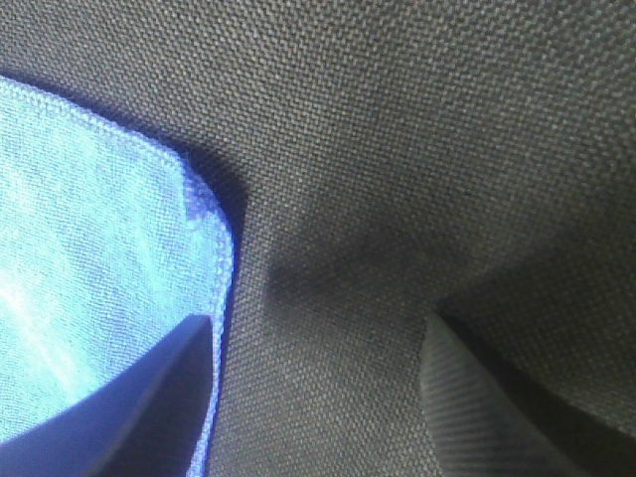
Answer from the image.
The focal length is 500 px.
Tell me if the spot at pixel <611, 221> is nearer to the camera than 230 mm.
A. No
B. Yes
B.

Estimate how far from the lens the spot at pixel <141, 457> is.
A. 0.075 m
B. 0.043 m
A.

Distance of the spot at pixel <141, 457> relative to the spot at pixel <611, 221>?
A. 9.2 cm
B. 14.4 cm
A.

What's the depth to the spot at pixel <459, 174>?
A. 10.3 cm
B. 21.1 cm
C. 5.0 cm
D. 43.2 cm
A.

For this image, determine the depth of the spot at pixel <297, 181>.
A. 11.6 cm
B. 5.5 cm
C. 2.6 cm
A.

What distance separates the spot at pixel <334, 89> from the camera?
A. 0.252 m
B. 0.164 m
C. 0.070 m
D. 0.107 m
D.

